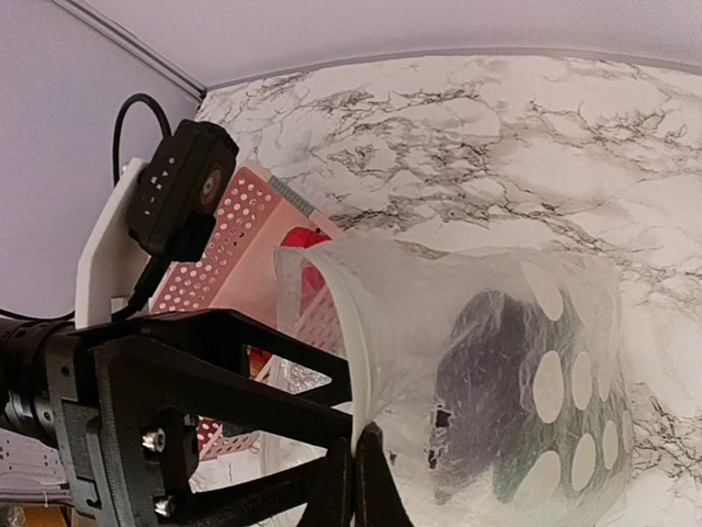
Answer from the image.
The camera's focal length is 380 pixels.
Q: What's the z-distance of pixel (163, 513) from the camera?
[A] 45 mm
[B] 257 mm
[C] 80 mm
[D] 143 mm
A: [C] 80 mm
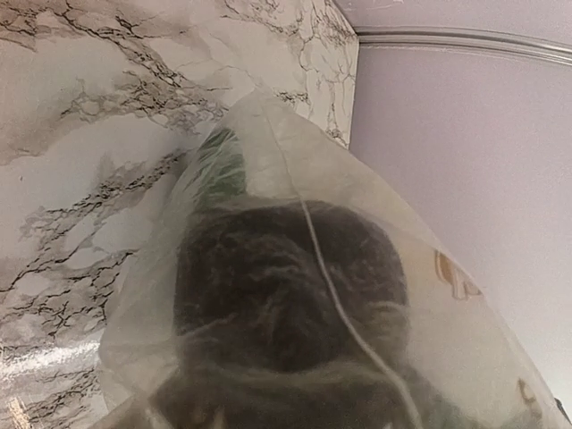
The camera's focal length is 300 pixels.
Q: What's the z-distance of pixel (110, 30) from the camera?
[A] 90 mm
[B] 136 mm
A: [B] 136 mm
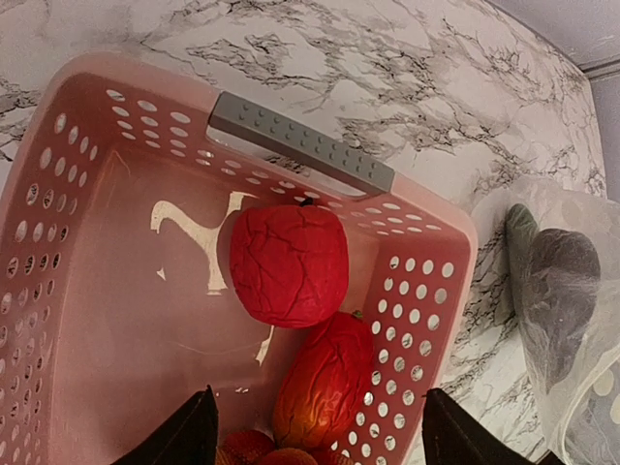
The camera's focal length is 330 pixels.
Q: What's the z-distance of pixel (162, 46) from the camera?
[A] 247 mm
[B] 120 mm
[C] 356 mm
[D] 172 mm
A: [D] 172 mm
